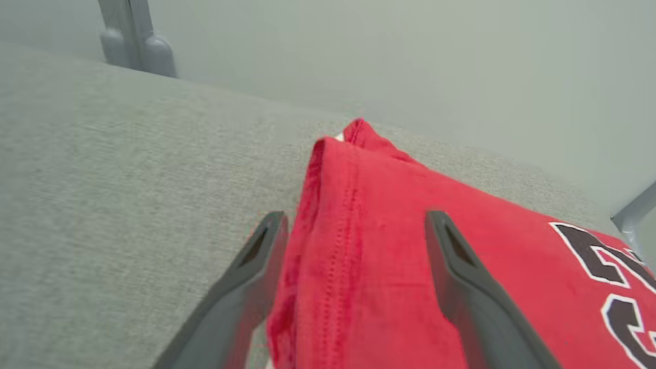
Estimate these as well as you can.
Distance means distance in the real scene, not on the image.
Between point (626, 35) and point (567, 208), what's the distance? -> Roughly 36.4 centimeters in a straight line.
Point (114, 2) from point (88, 144), distance? -> The distance is about 45.0 centimeters.
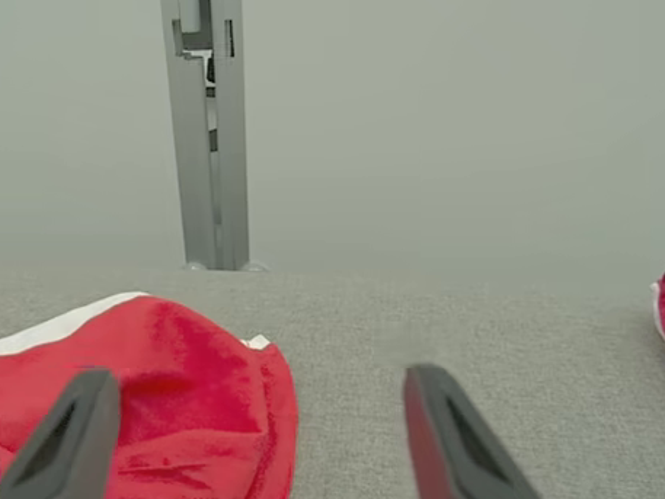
Between point (526, 82) and point (649, 352), what's the distance? -> Roughly 40.9 centimeters in a straight line.
Point (518, 496) from point (80, 480), distance? -> The distance is about 5.2 centimeters.
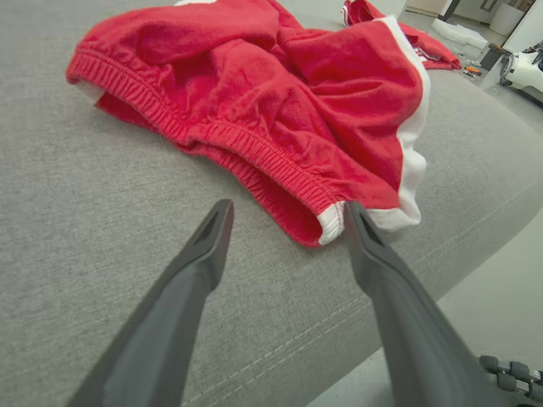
Between point (191, 61) and point (138, 99), what's the distance? -> Roughly 4.7 centimeters in a straight line.
Point (497, 132) from point (263, 130), distance? -> The distance is about 39.2 centimeters.
